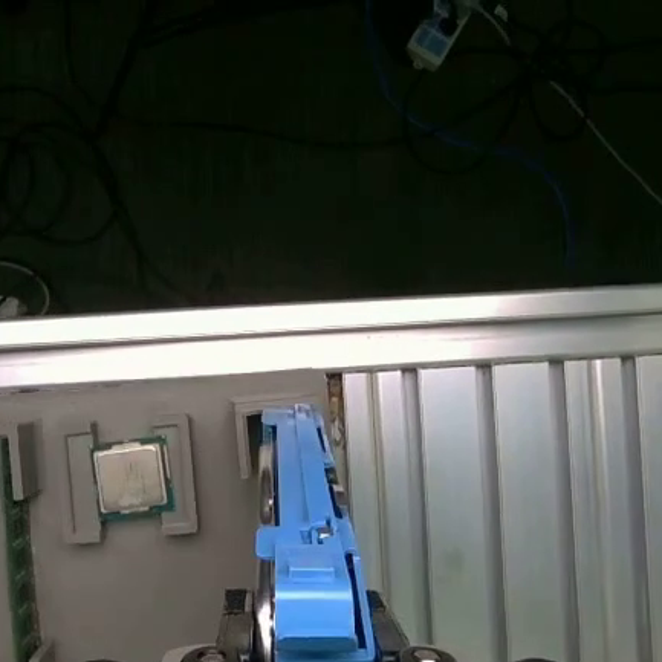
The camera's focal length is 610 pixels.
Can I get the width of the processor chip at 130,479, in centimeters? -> approx. 3.5 centimeters
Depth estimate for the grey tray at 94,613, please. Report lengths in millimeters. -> approx. 303 millimeters
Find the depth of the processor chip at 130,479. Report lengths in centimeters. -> approx. 29.8 centimeters
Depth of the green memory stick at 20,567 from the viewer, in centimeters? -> approx. 29.5 centimeters
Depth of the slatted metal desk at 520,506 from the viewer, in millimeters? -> approx. 322 millimeters
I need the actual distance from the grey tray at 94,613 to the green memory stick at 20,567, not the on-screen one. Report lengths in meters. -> approx. 0.043 meters
